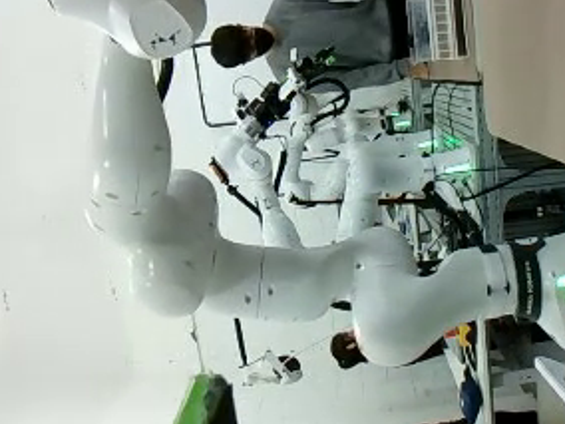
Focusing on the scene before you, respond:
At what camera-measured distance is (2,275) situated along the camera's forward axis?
5189mm

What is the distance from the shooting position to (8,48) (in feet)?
16.31

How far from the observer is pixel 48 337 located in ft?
17.28

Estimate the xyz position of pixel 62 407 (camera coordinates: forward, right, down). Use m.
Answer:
(4.981, -1.634, 1.403)

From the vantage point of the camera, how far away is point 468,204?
7.159 ft

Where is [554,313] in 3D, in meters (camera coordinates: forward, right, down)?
(1.003, 0.397, 0.153)

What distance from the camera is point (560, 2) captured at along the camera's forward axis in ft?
2.36

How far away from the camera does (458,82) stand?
225.2 cm

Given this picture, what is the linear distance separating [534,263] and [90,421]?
439.7 centimetres

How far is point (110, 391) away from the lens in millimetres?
5191

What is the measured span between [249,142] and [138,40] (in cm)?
170.3

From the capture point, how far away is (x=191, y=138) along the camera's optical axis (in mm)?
5603

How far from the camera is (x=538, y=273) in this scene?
101.6 centimetres

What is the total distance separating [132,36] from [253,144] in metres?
1.71

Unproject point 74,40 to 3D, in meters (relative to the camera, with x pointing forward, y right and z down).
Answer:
(4.995, -1.535, -1.211)
